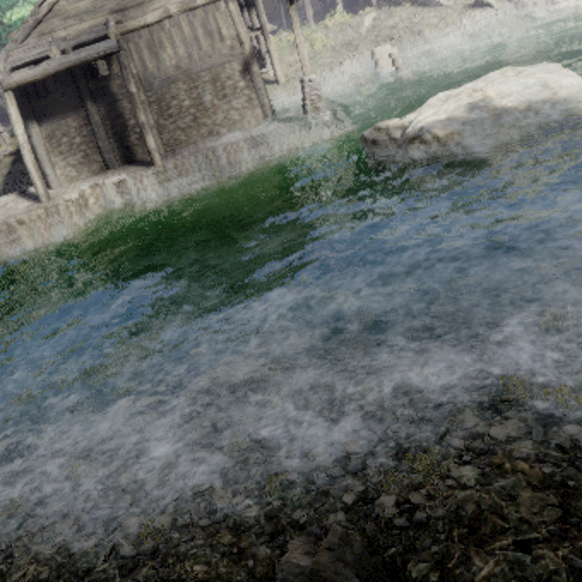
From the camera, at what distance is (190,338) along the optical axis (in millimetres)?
11415

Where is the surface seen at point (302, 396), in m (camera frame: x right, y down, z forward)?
(0.09, 1.49, 8.51)

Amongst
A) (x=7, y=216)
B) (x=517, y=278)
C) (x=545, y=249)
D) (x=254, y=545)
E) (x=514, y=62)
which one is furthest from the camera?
(x=514, y=62)

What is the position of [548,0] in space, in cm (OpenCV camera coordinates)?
(1162, -1340, 2571)

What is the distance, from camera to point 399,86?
23227 mm

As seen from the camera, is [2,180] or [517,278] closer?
[517,278]

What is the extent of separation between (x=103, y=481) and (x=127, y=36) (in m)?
18.3

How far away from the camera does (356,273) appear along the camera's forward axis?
12.0 meters

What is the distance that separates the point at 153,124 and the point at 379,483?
18835 millimetres

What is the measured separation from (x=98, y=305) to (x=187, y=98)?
450 inches

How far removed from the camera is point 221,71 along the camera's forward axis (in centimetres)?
2170

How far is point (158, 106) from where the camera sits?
21.6 metres

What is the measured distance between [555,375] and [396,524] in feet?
9.65

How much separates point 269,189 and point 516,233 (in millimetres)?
8691

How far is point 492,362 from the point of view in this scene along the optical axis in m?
8.03

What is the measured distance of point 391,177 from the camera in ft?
51.1

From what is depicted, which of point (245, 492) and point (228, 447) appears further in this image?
point (228, 447)

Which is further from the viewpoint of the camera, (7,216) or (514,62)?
(514,62)

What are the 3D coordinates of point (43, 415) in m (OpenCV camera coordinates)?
(-4.74, 2.34, 10.23)

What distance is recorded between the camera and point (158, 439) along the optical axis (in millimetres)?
8442

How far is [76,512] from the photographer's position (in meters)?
7.35

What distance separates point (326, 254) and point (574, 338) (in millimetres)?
6075

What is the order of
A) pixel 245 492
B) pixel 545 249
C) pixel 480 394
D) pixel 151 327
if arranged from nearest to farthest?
pixel 245 492 < pixel 480 394 < pixel 545 249 < pixel 151 327
